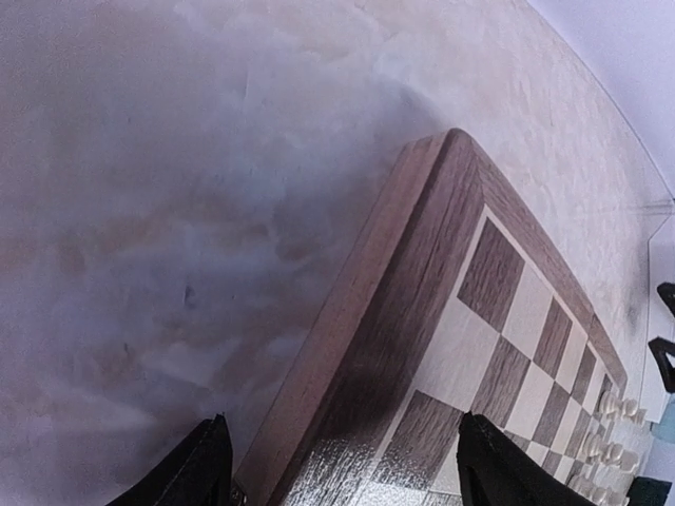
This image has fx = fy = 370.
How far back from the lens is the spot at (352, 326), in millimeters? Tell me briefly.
Looking through the camera, the spot at (352, 326) is about 99 mm away.
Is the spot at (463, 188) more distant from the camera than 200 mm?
no
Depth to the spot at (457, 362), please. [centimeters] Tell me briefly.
The spot at (457, 362) appears at a camera distance of 11.5 cm.
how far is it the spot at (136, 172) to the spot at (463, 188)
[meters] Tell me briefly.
Going straight from the spot at (136, 172) to the spot at (463, 188) covers 0.097 m.
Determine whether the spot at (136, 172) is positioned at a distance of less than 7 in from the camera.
yes
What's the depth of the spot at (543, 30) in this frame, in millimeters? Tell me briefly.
The distance from the camera to the spot at (543, 30) is 207 mm.
